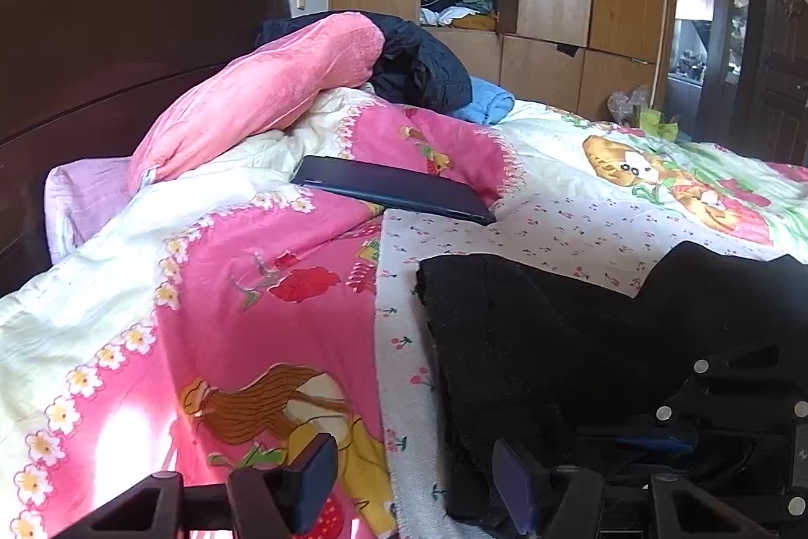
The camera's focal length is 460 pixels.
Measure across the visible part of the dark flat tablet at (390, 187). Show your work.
Actual size ≈ 24.2 cm
Edge pixels: (295, 171), (486, 205)
Apparent size = √((486 − 295)² + (205 − 171)²) = 194 px
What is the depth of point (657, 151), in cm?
90.5
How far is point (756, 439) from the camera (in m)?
0.14
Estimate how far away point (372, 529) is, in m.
0.19
